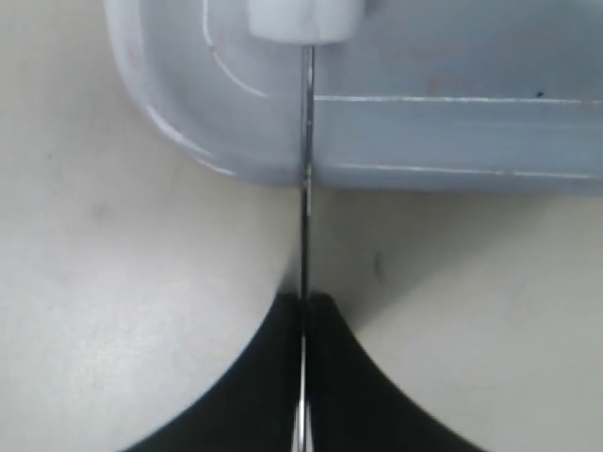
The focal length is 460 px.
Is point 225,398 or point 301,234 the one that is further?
point 301,234

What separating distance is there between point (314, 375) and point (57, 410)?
3.16 inches

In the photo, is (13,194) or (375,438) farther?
(13,194)

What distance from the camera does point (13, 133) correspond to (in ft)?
0.33

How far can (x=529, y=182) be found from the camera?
10.0cm

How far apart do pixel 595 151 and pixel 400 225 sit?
4.4 centimetres

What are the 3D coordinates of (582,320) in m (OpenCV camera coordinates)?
(0.077, 0.031, 0.127)

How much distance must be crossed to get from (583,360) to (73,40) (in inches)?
5.98

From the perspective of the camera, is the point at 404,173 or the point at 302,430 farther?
the point at 302,430

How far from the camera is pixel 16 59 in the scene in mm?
97

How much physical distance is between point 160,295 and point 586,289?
111mm

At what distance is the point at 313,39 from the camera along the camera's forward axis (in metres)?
0.09

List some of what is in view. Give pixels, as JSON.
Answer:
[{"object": "skewer", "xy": [306, 188]}]

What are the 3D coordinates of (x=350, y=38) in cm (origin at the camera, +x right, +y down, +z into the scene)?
(1.0, -3.4, 9.4)

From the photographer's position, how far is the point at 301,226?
0.11 metres

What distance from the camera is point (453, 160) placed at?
0.320 feet

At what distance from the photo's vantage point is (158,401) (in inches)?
5.03

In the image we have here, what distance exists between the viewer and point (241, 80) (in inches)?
3.75
